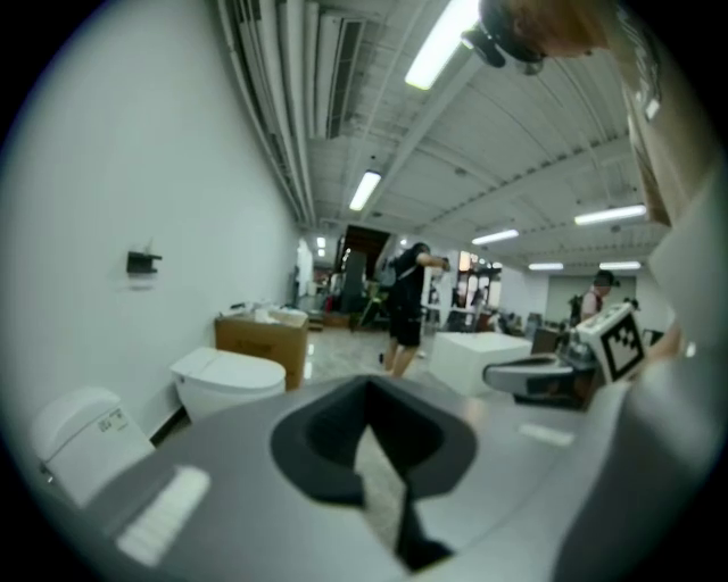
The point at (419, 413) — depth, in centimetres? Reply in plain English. The camera sees the point at (419, 413) at a depth of 6.1 cm.
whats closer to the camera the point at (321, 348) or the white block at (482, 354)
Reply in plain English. In this photo, of the point at (321, 348) and the white block at (482, 354), the one closer to the camera is the white block at (482, 354).
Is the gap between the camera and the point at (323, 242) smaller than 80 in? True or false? False.
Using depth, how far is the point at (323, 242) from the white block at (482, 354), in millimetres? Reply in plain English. The 3D distance between the point at (323, 242) and the white block at (482, 354) comes to 4370 mm.
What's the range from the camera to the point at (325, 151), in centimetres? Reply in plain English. The point at (325, 151) is at a depth of 197.7 cm.
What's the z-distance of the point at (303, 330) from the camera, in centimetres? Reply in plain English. In this image, the depth of the point at (303, 330) is roughly 157.0 cm.
